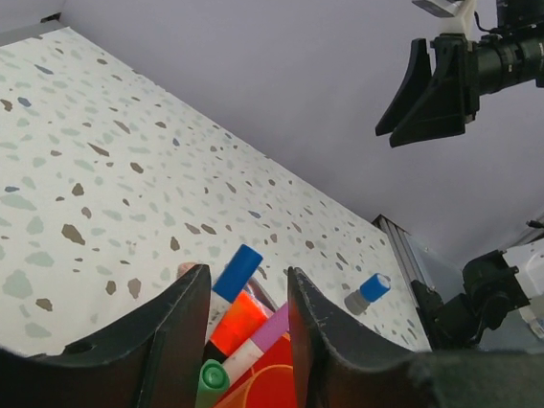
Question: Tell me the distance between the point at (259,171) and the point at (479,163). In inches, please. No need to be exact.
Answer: 19 inches

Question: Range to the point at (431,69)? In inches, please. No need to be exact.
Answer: 18 inches

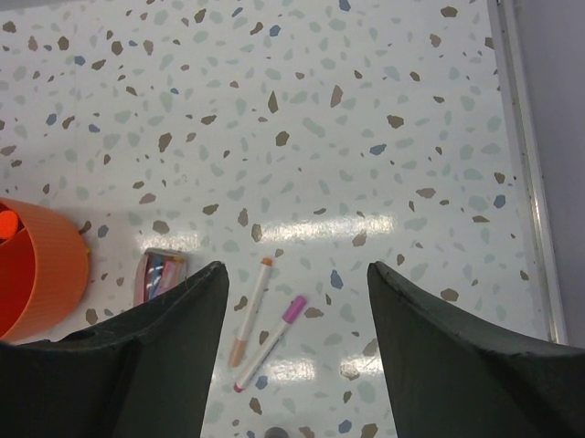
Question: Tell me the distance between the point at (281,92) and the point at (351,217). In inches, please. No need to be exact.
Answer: 7 inches

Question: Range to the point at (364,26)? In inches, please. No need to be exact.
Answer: 17 inches

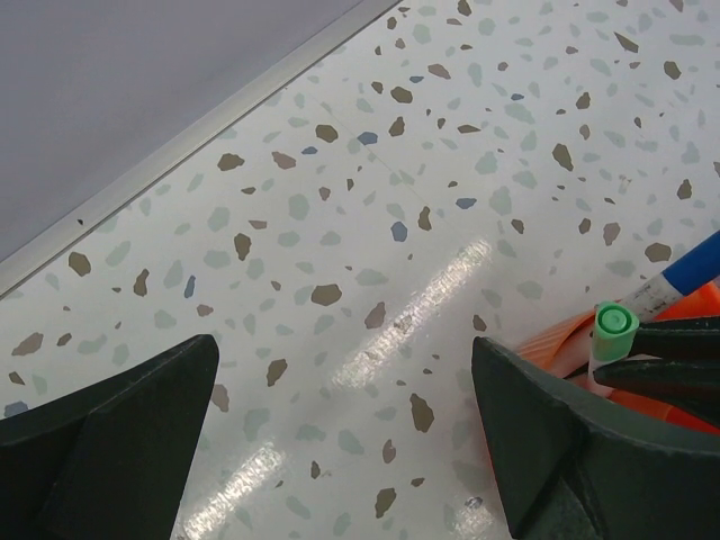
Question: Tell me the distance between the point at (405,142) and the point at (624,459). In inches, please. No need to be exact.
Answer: 12 inches

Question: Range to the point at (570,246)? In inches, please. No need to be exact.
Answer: 13 inches

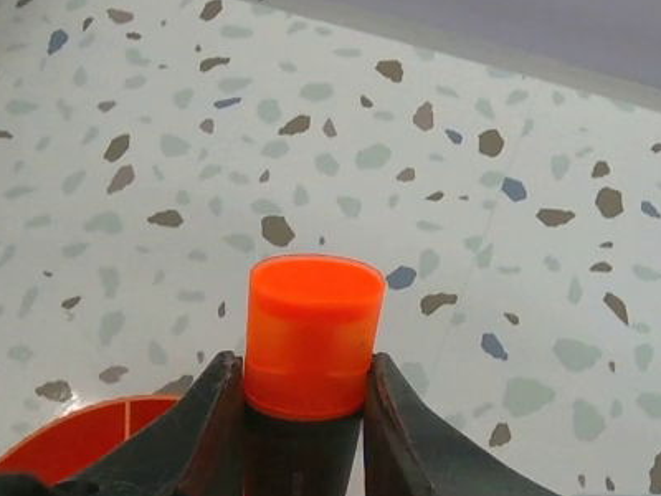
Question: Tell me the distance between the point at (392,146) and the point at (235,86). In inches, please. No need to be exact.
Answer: 4 inches

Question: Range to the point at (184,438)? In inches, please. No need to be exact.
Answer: 4 inches

